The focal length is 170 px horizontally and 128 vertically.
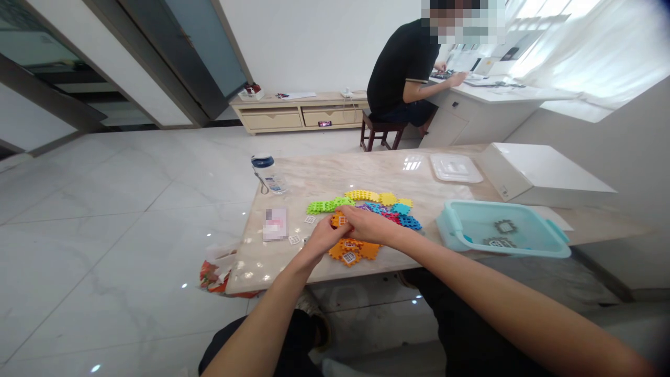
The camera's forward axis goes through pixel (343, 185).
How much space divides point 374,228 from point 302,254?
0.152m

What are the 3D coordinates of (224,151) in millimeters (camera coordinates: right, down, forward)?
(-1147, -436, 1600)

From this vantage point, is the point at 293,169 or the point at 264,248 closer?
the point at 264,248

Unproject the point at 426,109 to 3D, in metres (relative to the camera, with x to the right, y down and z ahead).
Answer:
(0.645, -0.779, 1.283)

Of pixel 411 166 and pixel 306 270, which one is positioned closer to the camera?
pixel 306 270

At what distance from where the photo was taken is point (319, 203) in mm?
597

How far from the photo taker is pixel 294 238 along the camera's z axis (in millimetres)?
516

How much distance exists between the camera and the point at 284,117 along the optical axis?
5.603 feet

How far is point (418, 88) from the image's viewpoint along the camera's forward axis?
0.923 metres

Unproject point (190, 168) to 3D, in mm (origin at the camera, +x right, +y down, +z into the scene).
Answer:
(-1358, -201, 1469)

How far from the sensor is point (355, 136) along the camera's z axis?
1.925 metres

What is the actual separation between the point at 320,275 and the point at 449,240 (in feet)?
1.202

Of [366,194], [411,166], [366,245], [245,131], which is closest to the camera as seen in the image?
[366,245]

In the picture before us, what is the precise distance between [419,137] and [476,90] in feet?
2.367

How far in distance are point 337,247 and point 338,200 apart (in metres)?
0.204

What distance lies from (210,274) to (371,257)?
0.648 metres

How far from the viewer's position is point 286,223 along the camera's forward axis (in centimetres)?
57.6

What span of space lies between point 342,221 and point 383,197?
0.294m

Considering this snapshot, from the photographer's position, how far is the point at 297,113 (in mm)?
1710

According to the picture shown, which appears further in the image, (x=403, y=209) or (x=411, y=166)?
(x=411, y=166)

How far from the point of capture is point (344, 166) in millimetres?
809

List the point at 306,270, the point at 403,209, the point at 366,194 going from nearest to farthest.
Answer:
the point at 306,270 < the point at 403,209 < the point at 366,194

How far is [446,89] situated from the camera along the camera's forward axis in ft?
3.099
